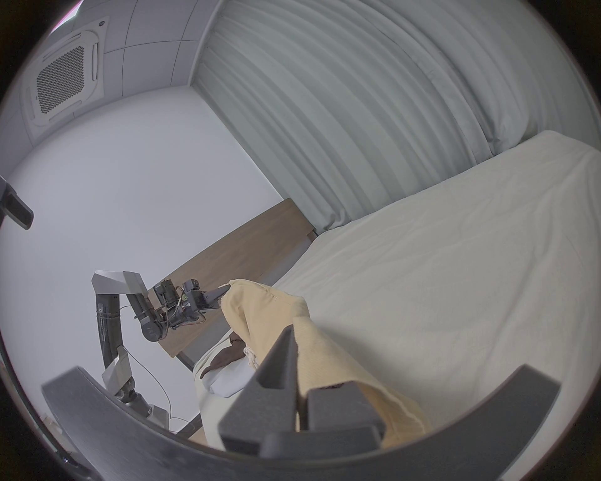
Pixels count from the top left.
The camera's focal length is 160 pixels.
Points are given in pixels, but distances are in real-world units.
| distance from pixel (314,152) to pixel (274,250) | 0.82 meters |
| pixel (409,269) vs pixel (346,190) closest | pixel (409,269) |
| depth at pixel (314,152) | 1.16 meters |
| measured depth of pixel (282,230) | 1.38 meters |
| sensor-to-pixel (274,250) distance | 1.27 meters |
